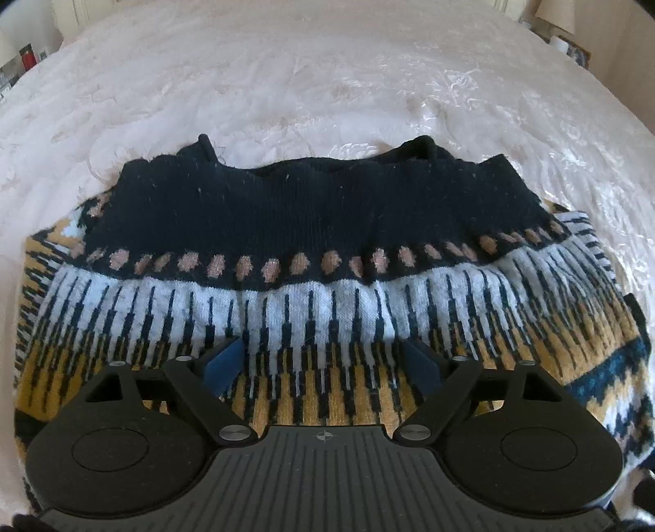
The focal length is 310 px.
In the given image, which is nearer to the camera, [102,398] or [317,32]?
[102,398]

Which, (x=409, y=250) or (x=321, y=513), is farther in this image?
(x=409, y=250)

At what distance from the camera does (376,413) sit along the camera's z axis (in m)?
0.111

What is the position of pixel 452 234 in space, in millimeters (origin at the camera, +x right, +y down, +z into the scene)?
(74, -23, 160)

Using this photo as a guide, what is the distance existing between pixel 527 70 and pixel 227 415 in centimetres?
66.7

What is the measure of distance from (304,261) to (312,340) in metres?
0.039

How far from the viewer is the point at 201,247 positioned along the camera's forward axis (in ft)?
0.485

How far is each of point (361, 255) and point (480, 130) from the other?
20.2cm

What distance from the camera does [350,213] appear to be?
0.538 feet

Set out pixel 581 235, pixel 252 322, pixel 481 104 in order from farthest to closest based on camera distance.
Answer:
pixel 481 104 > pixel 581 235 > pixel 252 322

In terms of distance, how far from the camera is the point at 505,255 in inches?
5.92

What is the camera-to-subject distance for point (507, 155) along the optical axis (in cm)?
22.1

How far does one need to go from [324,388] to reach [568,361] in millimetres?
126

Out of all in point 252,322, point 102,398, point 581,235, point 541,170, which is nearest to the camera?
point 102,398

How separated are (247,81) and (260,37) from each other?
17.1 cm

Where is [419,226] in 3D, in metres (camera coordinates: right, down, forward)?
(0.054, -0.027, 0.161)

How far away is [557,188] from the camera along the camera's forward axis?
0.676ft

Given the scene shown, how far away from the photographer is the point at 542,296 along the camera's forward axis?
5.34 inches

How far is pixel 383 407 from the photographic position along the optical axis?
0.113 metres

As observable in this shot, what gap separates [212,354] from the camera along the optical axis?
107 millimetres

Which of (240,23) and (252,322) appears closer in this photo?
(252,322)

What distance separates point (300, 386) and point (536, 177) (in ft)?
0.834

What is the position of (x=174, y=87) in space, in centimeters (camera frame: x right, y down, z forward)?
(-16.3, -21.0, 26.4)
